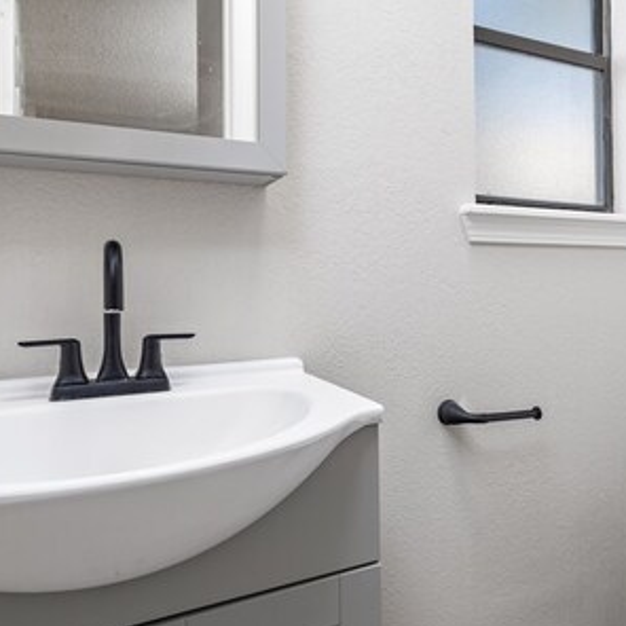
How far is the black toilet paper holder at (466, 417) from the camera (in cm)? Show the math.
Edges: (436, 413), (543, 413)
Physical size: about 22.2 cm
Apparent size = 543 - 436 = 107 px
Focal length: about 570 px
Depth = focal length * physical size / apparent size = 570 * 22.2 / 107 = 118.3 cm
